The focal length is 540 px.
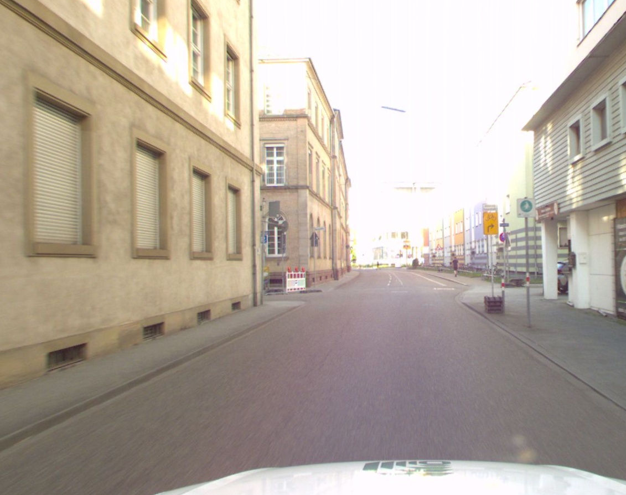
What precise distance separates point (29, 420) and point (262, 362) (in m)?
3.80

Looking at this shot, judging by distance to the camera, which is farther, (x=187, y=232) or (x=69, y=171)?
(x=187, y=232)

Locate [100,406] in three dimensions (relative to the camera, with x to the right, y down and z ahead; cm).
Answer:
(-247, 189, 692)

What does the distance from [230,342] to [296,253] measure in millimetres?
21032

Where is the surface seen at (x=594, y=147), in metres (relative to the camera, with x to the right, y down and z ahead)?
(7.30, -2.57, 12.91)

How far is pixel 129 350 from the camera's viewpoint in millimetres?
10167

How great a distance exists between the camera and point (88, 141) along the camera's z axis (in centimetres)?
930

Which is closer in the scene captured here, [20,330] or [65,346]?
[20,330]

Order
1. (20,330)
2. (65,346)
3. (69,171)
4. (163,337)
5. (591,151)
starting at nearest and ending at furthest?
1. (20,330)
2. (65,346)
3. (69,171)
4. (163,337)
5. (591,151)

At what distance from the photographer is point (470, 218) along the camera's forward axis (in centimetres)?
5640

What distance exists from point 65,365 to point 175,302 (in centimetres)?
366

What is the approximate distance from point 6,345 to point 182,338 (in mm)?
5342

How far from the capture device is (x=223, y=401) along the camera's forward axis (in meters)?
6.93

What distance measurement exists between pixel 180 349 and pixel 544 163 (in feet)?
44.2

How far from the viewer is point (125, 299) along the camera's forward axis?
1017 centimetres

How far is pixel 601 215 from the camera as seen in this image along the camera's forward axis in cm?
1415

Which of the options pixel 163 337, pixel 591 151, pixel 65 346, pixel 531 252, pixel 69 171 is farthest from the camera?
pixel 531 252

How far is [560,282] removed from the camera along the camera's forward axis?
20911 millimetres

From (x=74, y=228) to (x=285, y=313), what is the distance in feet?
30.1

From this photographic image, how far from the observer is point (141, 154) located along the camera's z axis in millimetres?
11410

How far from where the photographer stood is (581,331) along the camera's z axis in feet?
35.8

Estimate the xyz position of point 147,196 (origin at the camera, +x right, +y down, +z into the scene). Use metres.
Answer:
(-3.23, -1.01, 11.64)

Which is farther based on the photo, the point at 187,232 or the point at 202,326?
the point at 202,326
